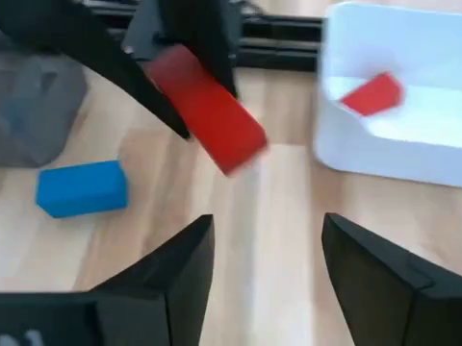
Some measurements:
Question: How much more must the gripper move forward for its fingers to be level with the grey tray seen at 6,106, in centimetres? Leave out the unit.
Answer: 12.6

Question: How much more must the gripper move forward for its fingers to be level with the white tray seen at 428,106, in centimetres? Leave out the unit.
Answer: 23.6

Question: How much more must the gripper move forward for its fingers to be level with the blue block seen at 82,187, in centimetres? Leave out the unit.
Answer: 12.2

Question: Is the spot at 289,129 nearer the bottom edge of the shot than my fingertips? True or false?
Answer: False

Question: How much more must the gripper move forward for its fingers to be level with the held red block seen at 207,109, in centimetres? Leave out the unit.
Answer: 5.4

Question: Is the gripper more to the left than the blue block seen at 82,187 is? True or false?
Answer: False

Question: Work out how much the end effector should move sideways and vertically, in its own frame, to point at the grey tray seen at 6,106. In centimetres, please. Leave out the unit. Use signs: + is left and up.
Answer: 17.6, 2.4

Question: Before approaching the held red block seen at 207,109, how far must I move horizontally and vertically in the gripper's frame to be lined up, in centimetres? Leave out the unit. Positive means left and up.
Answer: 2.6, 3.3

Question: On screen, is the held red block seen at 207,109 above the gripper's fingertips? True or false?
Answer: True

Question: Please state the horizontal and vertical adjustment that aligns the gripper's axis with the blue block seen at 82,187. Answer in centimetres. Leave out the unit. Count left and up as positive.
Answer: 13.1, -3.7

